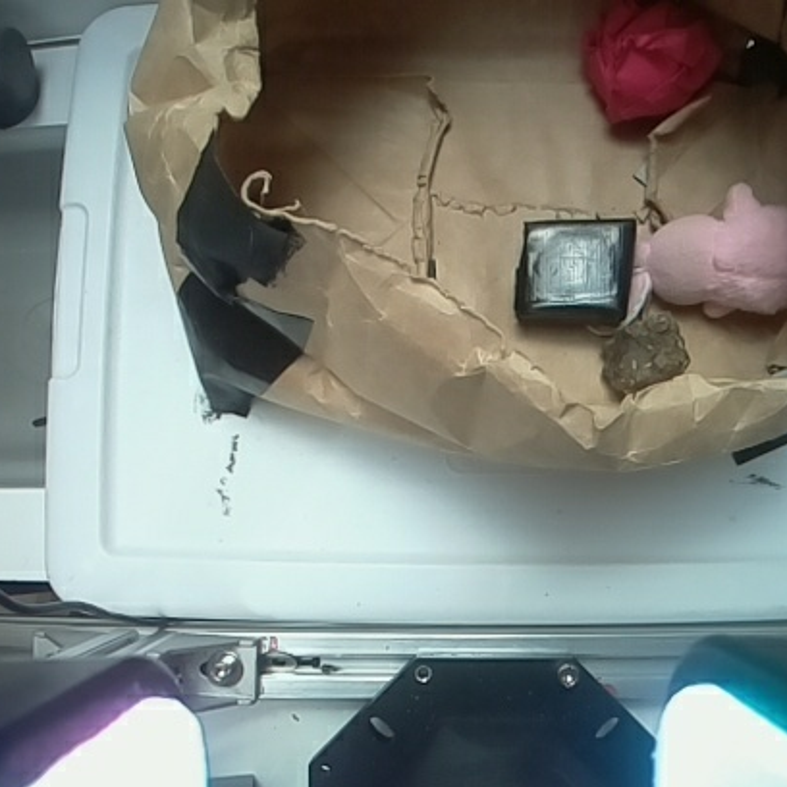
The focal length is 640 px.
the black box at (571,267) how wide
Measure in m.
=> Approximately 0.048 m.
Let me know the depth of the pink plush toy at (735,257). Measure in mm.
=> Approximately 252 mm.
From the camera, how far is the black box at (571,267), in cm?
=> Approximately 26.8 cm.
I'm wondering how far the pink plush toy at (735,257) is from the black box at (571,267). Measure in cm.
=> Approximately 6.5 cm.
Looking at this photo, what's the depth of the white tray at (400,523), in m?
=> Approximately 0.292 m.
